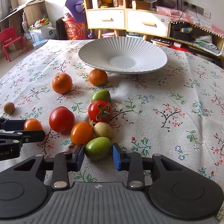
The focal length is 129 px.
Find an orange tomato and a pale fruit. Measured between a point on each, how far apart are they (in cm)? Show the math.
Orange tomato: pixel (81, 133), depth: about 15.9 cm
Pale fruit: pixel (103, 130), depth: about 16.4 cm
Offset across the image: about 2.7 cm
Depth offset = 16.4 - 15.9 = 0.5 cm
Distance = sqrt(offset across the image^2 + depth offset^2) = sqrt(2.7^2 + 0.5^2) = 2.7 cm
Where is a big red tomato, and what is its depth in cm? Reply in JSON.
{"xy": [61, 119], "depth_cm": 17.5}
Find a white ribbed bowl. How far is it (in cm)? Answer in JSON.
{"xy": [123, 55], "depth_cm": 30.6}
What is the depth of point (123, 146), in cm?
16.3
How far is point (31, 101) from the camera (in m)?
0.250
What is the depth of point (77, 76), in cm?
27.5
